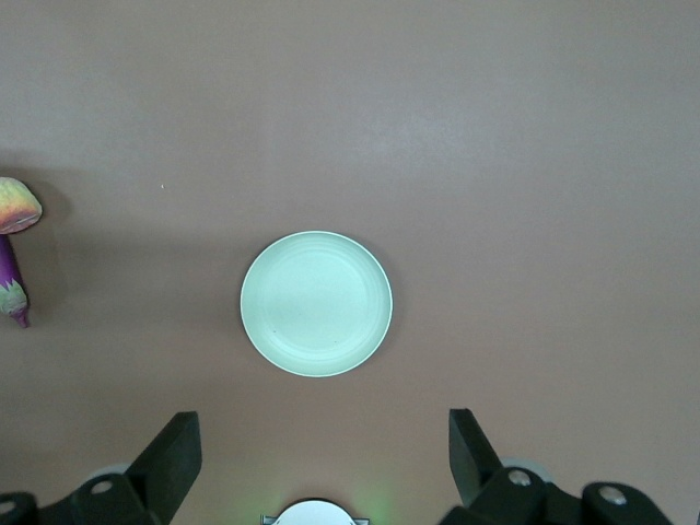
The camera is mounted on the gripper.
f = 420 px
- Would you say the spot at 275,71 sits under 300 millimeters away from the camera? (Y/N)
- N.
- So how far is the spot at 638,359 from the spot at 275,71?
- Looks like 712 millimeters.
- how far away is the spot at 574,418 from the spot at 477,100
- ~533 millimeters
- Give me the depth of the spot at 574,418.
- Approximately 694 millimeters.
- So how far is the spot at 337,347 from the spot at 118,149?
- Around 431 millimeters, point to point.
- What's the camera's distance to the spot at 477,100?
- Looks like 594 millimeters.
